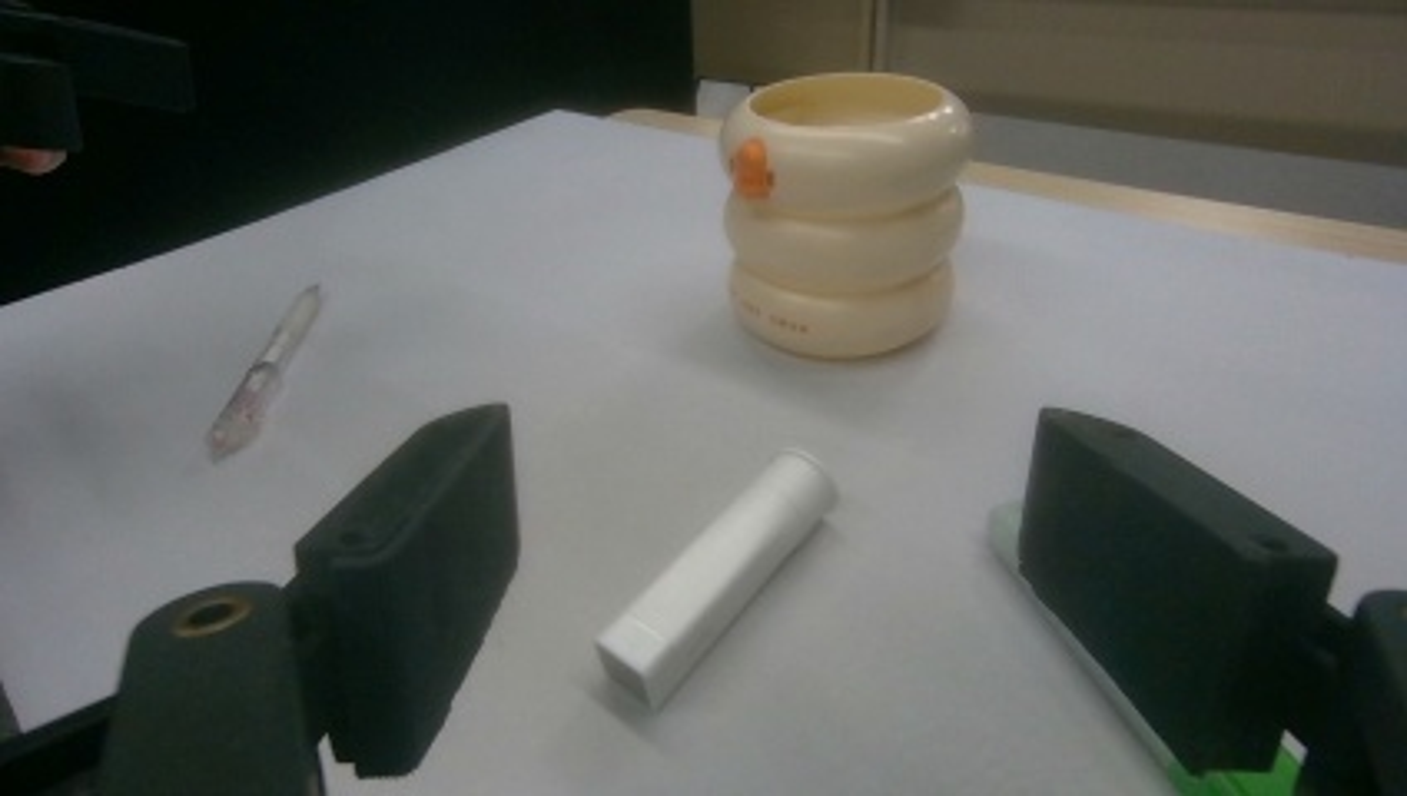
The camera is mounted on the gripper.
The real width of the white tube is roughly 2.4 cm.
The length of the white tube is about 8.8 cm.
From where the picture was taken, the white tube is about 20.1 cm away.
